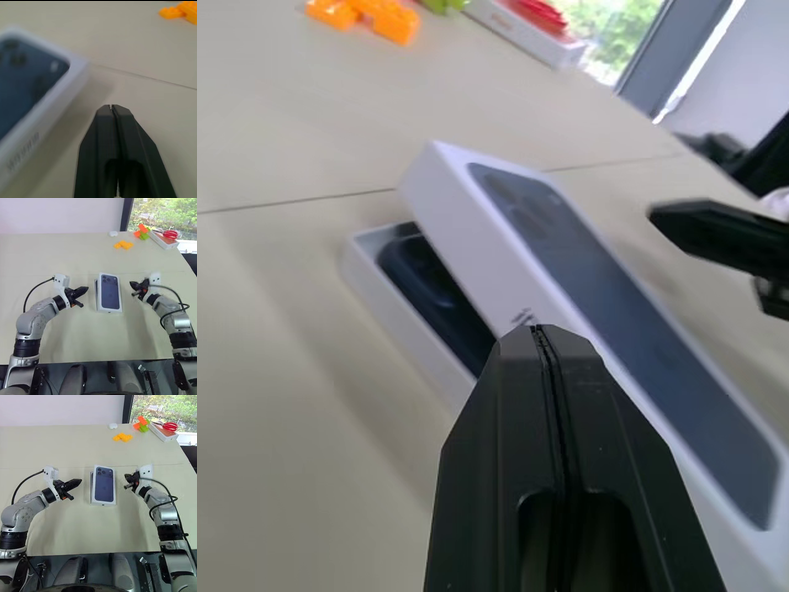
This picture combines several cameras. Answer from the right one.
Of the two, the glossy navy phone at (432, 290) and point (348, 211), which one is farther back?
Point (348, 211).
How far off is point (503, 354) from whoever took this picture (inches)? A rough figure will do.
3 inches.
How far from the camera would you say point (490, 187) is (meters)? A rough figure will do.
0.17 meters.
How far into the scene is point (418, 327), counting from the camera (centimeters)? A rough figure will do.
17 centimeters.
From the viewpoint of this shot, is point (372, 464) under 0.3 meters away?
Yes.
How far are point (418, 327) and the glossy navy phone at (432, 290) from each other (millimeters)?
15 millimeters.
